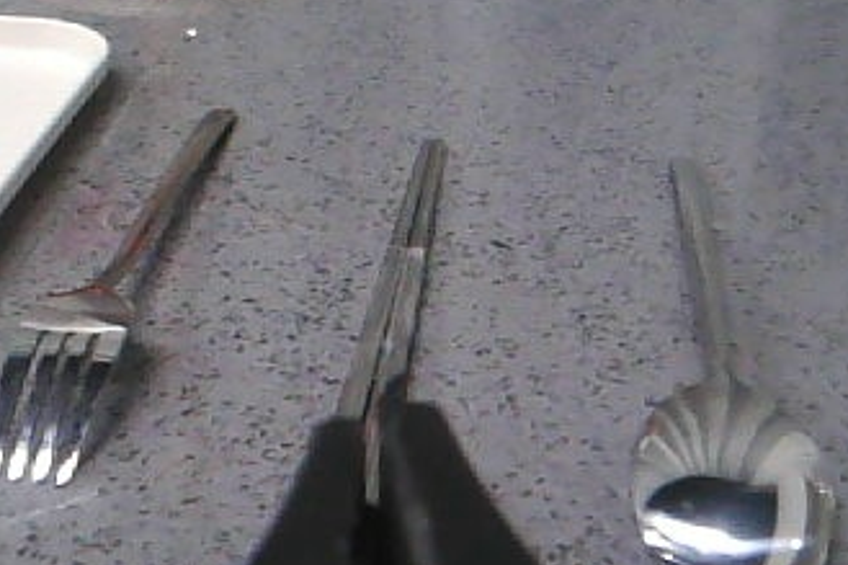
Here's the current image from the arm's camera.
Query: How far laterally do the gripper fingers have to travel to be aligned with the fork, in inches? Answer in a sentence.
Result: In the left-right direction, the fork is displaced from the claw by 2.7 in to the left.
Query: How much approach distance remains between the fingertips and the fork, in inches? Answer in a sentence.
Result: The remaining forward travel before the fingers are even with the fork is 5.5 in.
